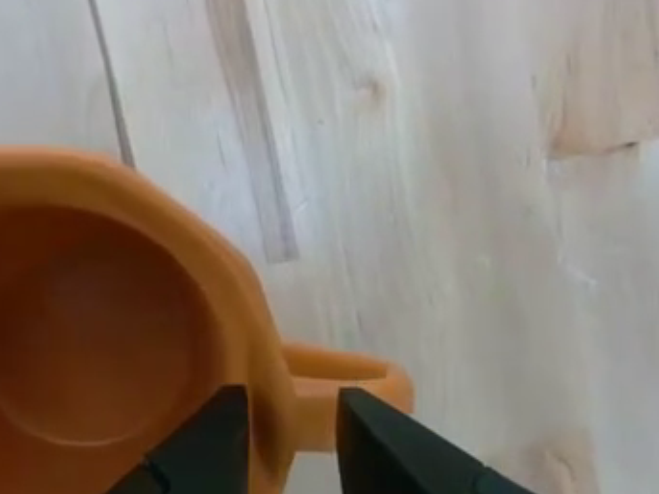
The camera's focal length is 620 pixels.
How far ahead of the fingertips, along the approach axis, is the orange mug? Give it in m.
0.060 metres
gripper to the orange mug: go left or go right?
Left
